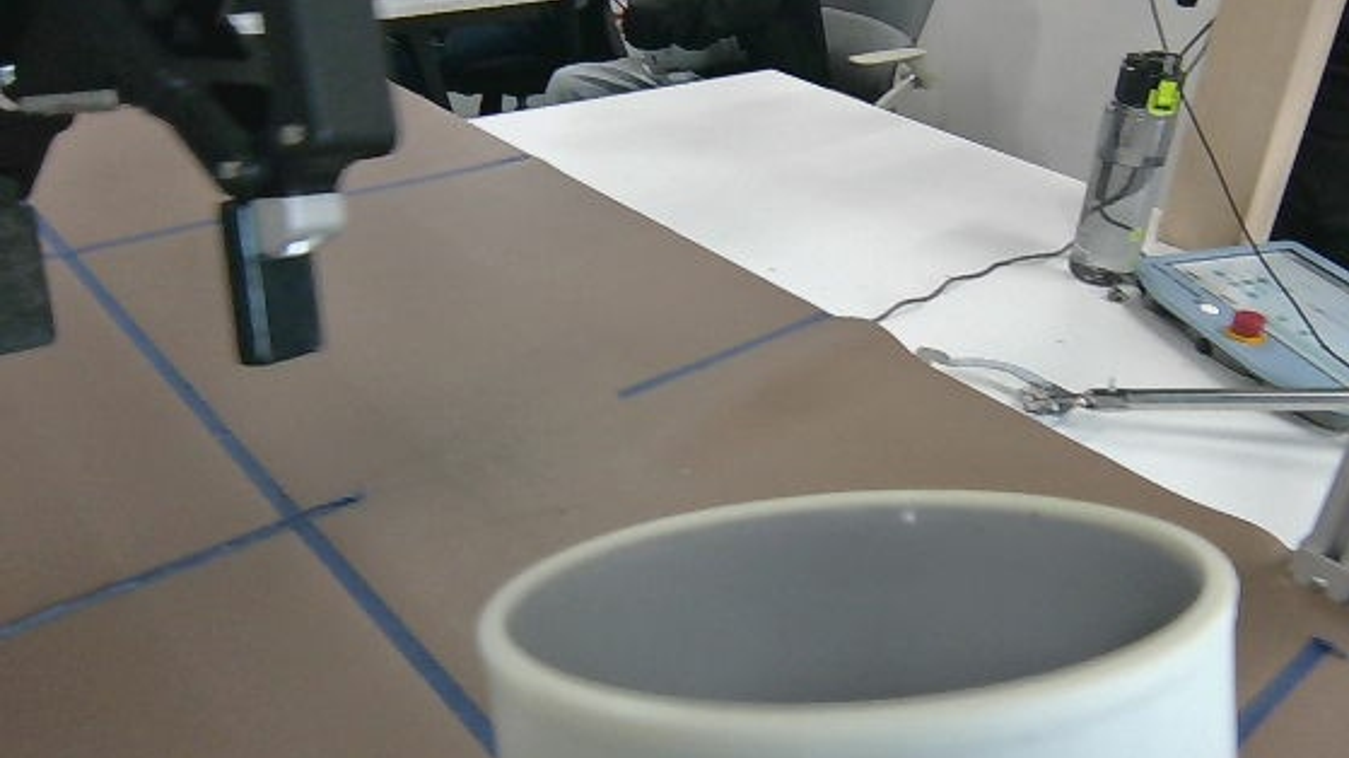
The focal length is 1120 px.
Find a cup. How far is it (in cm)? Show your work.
Location: (894, 725)
Edge pixels: (495, 726), (1234, 726)
Size in the image = 1234 - 495 = 739 px
Real size ~ 10.3 cm
Distance from the camera = focal length * real size / size in the image = 1120 * 10.3 / 739 = 15.6 cm
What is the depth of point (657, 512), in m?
0.61
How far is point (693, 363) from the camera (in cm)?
75.6
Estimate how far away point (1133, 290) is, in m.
1.14
